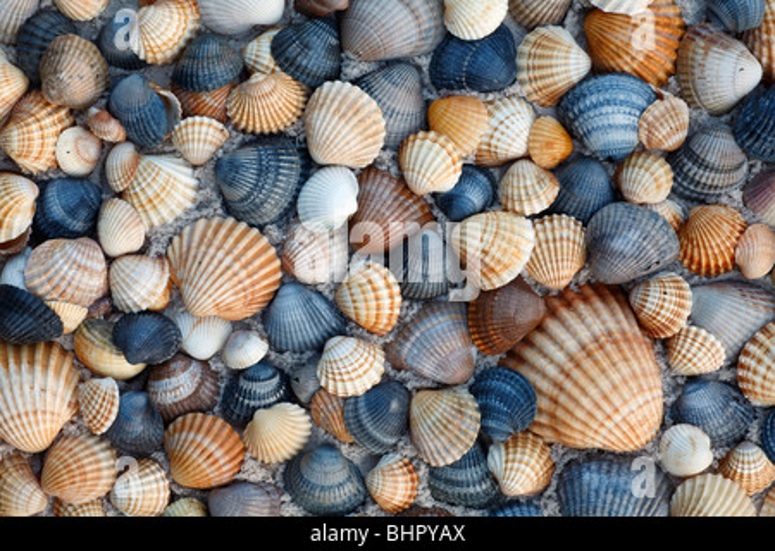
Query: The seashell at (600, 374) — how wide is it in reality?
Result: 6.2 centimetres wide.
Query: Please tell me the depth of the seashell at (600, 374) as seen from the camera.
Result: The seashell at (600, 374) sits about 43.2 centimetres away.
